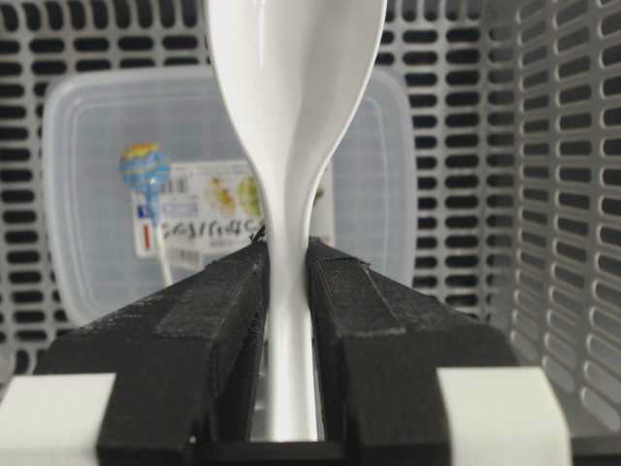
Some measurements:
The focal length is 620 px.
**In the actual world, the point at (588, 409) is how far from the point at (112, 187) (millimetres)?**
304 mm

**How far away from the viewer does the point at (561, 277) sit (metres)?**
0.383 m

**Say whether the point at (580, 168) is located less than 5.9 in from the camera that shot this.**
no

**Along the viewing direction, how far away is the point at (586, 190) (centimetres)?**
34.9 cm

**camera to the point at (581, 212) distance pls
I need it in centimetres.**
35.5 cm

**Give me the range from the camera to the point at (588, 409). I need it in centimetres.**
35.9 cm

